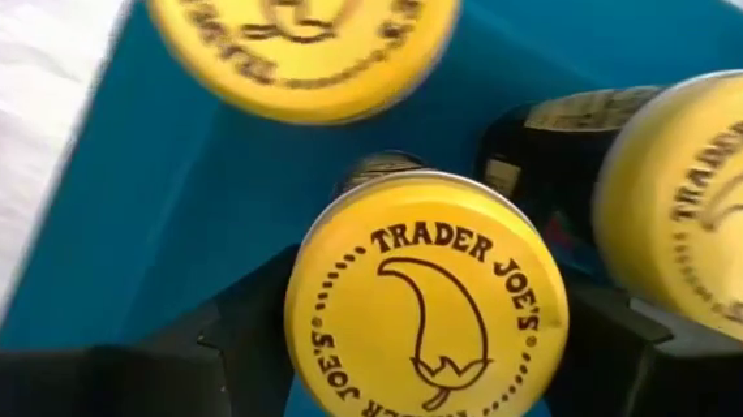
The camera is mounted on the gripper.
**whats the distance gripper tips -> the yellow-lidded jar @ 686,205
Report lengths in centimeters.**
6.0 cm.

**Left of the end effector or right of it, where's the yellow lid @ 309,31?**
Left.

